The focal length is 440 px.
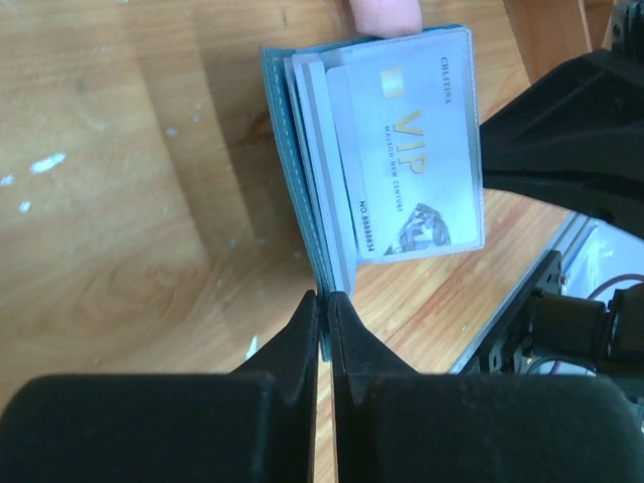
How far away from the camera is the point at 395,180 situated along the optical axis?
0.619 ft

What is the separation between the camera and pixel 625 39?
0.173 metres

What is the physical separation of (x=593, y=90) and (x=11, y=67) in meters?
0.203

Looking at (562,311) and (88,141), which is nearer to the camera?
(88,141)

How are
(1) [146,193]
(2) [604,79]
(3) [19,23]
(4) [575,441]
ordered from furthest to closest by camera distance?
(2) [604,79] → (1) [146,193] → (3) [19,23] → (4) [575,441]

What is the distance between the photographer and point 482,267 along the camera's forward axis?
1.115 feet

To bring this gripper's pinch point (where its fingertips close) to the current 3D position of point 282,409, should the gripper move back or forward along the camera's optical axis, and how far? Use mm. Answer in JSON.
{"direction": "back", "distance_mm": 107}

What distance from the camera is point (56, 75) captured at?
119 mm

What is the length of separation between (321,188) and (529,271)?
361 mm

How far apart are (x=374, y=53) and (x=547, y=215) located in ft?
1.178

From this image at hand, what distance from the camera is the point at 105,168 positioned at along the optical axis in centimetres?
13.1

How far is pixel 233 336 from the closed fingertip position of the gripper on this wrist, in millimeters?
47

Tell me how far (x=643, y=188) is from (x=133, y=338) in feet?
0.605

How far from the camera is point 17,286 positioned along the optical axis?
117 millimetres

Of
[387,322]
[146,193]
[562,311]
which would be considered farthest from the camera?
[562,311]

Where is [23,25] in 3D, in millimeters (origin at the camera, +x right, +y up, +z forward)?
(-77, 56, 113)

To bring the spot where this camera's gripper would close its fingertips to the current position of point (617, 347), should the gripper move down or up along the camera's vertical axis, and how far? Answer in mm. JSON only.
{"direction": "down", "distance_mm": 64}

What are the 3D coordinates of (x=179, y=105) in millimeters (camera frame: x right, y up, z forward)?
(-47, 45, 146)

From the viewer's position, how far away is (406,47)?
0.560 feet

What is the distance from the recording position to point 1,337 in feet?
0.380

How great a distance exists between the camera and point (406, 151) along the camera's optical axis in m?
0.184

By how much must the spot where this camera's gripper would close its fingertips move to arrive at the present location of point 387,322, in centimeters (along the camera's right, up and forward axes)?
(3.6, -2.7, 10.1)

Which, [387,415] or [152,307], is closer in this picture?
[387,415]

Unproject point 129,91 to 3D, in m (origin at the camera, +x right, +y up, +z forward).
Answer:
(-0.059, 0.046, 0.133)

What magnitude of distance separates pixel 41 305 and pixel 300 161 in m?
0.085

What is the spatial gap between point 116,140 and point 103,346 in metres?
0.064

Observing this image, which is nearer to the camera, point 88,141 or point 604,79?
point 88,141
